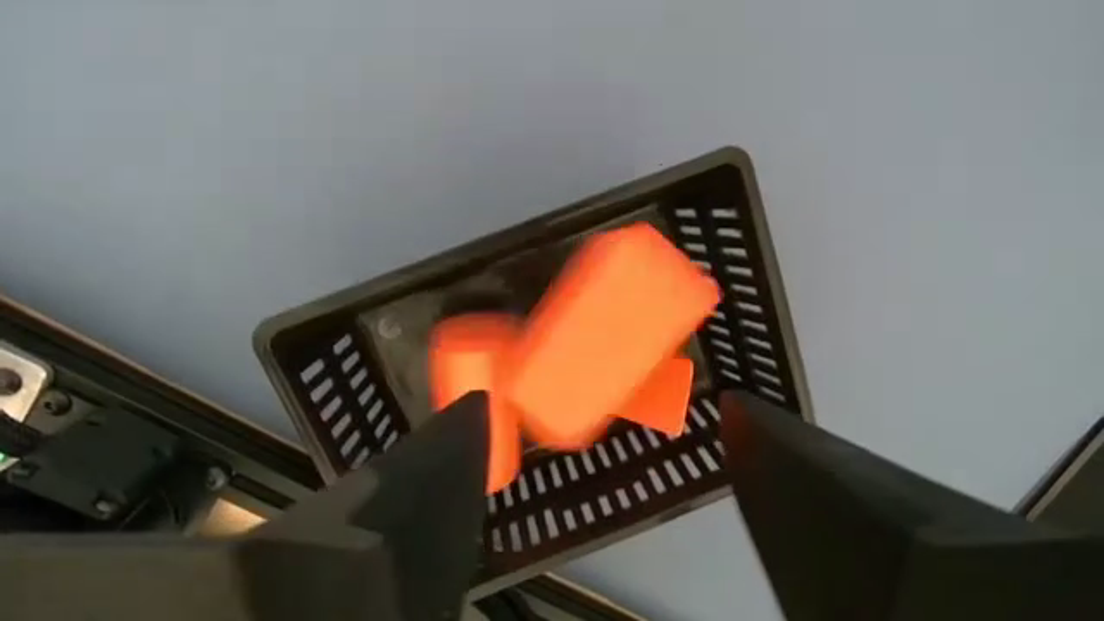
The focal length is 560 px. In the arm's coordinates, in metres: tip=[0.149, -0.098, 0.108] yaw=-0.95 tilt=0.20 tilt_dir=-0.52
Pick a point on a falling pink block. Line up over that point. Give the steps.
Falling pink block: pixel (602, 337)
Spot straight below the gripper: (558, 332)
Offset right in the picture ≈ 0.013 m
Offset up in the picture ≈ -0.002 m
Picture right, in the arm's axes = (cos(yaw), sin(yaw)) = (cos(-0.95), sin(-0.95)) = (0.582, -0.813)
Picture up, in the arm's axes = (-sin(yaw), cos(yaw)) = (0.813, 0.582)
Move = offset right · picture right + offset up · picture up = 0.013 · (0.582, -0.813) + (-0.002) · (0.813, 0.582) = (0.006, -0.012) m
New position = tip + move = (0.149, -0.098) + (0.006, -0.012) = (0.155, -0.110) m
Length of the move = √(0.006² + (-0.012)²) = 0.013 m
Lined up before the move (within 0.02 m)? 0.013 < 0.02, so yes
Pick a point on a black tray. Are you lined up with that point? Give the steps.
Black tray: pixel (758, 311)
Spot straight below the gripper: (558, 332)
Offset right in the picture ≈ 0.072 m
Offset up in the picture ≈ -0.002 m
Picture right, in the arm's axes = (cos(yaw), sin(yaw)) = (cos(-0.95), sin(-0.95)) = (0.582, -0.813)
Picture up, in the arm's axes = (-sin(yaw), cos(yaw)) = (0.813, 0.582)
Move = offset right · picture right + offset up · picture up = 0.072 · (0.582, -0.813) + (-0.002) · (0.813, 0.582) = (0.040, -0.060) m
New position = tip + move = (0.149, -0.098) + (0.040, -0.060) = (0.189, -0.158) m
Length of the move = √(0.040² + (-0.060)²) = 0.072 m
Lined up (within 0.02 m)? 0.072 ≥ 0.02, so no
